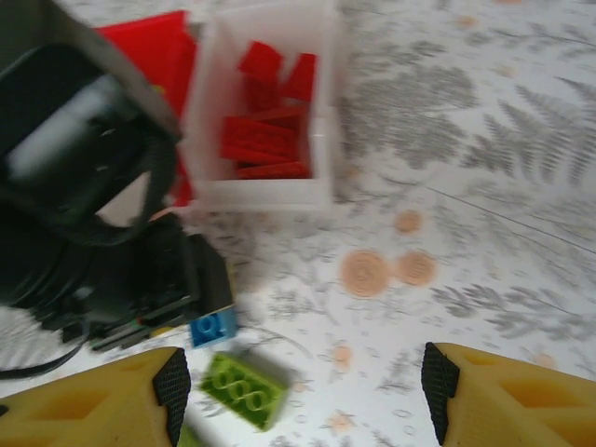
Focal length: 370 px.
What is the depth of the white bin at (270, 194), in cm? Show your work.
True size ≈ 12.2 cm
Edges: (186, 107), (335, 105)
Size in the image = √((335 - 186)² + (107 - 105)²) = 149 px
Distance = focal length · true size / size in the image = 370 · 12.2 / 149 = 30.3 cm
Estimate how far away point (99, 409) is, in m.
0.062
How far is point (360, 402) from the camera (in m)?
0.268
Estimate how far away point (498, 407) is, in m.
0.060
